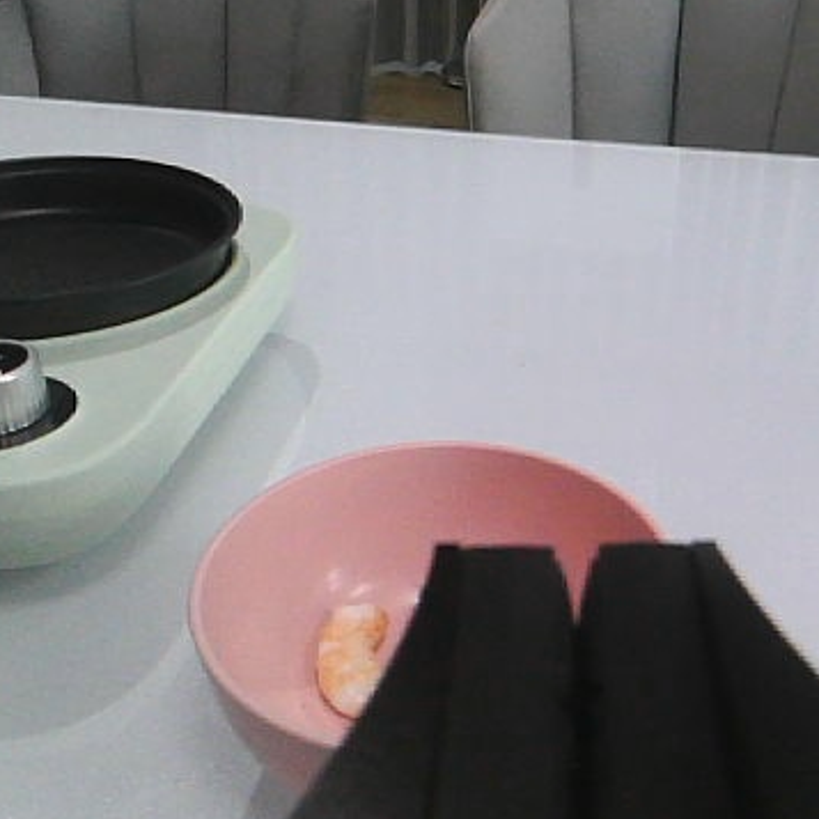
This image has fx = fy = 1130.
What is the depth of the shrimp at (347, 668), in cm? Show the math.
Actual size: about 3.5 cm
Opposite edges: (341, 713), (358, 604)
Size in pixels = sqrt((358 - 341)^2 + (713 - 604)^2) = 110 px
Distance = focal length * actual size / size in pixels = 1130 * 3.5 / 110 = 36.0 cm
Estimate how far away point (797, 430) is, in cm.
52.6
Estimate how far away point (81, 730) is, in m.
0.34
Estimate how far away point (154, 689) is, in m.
0.35
